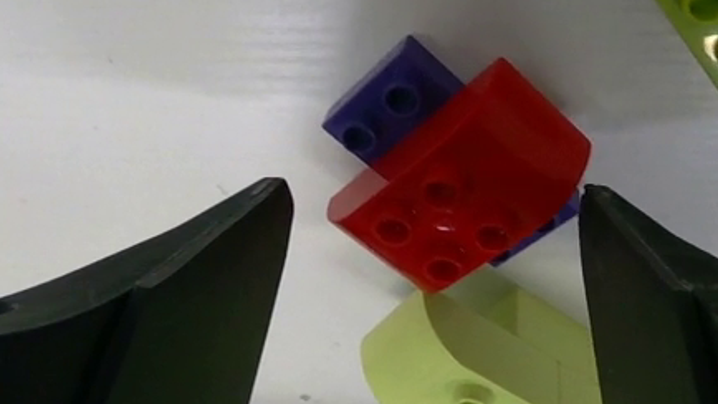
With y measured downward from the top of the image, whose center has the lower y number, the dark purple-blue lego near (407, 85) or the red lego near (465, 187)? The dark purple-blue lego.
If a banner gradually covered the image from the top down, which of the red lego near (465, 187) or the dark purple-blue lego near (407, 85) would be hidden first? The dark purple-blue lego.
